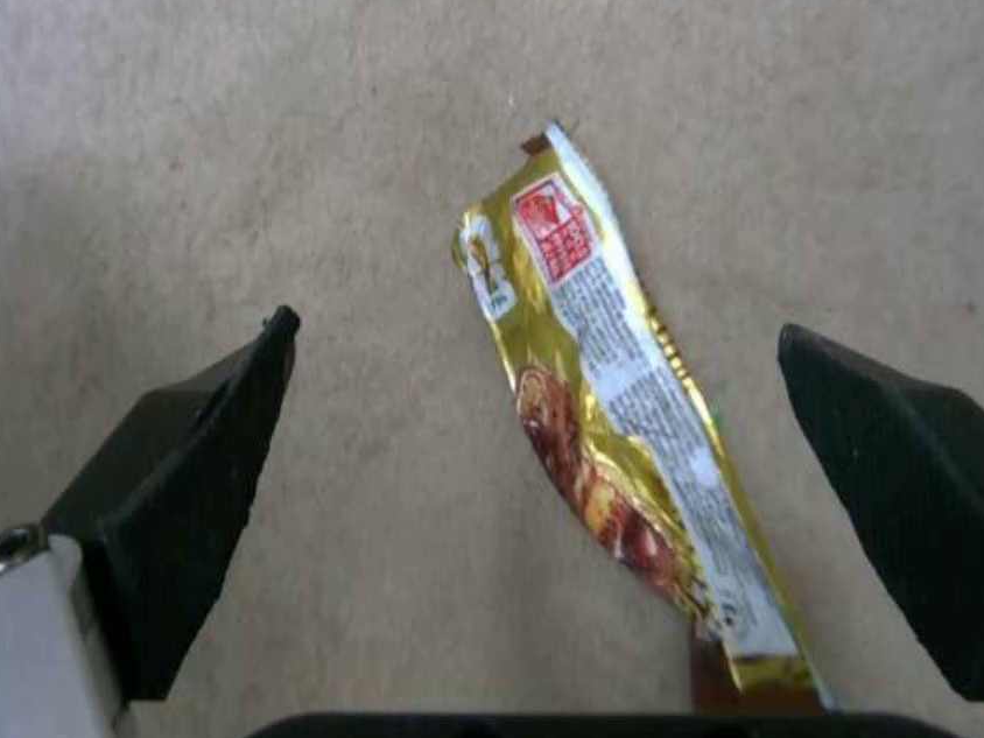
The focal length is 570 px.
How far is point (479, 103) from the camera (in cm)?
29.0
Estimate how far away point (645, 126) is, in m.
0.269
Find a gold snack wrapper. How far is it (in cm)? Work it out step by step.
Position in the image: (606, 434)
Edge pixels: (551, 480), (707, 405)
Span in pixels = sqrt((707 - 551)^2 + (480 - 405)^2) = 173 px
True span: about 6.9 cm
Depth = focal length * true span / span in pixels = 570 * 6.9 / 173 = 22.7 cm
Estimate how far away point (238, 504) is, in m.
0.099
